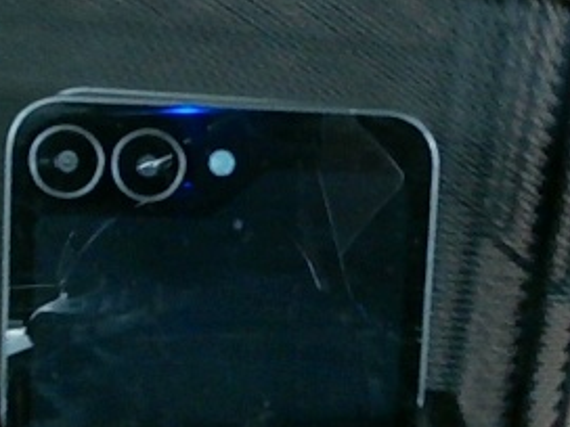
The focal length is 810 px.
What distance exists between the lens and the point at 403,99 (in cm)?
34.3

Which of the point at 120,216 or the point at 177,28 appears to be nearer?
the point at 120,216

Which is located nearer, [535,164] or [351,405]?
[351,405]

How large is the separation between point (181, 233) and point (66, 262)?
0.021 meters

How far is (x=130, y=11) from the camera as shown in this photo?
327mm

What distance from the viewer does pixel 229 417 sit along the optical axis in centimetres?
15.3

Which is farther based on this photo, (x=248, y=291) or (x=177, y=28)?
(x=177, y=28)

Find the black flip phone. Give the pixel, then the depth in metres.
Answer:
[214, 338], 0.150 metres

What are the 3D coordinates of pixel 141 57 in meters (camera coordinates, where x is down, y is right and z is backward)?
(-0.065, -0.059, -0.331)

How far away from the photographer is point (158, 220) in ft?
0.472

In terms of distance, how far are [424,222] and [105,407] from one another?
0.218 ft

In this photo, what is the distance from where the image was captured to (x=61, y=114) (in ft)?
0.454

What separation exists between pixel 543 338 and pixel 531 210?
37 mm

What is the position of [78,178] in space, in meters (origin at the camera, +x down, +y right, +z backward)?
(-0.006, -0.036, -0.141)

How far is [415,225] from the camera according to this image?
14.7 centimetres

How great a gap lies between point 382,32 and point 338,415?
0.714ft

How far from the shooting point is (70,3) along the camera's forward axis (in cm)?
32.5

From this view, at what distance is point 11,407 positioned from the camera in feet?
0.485
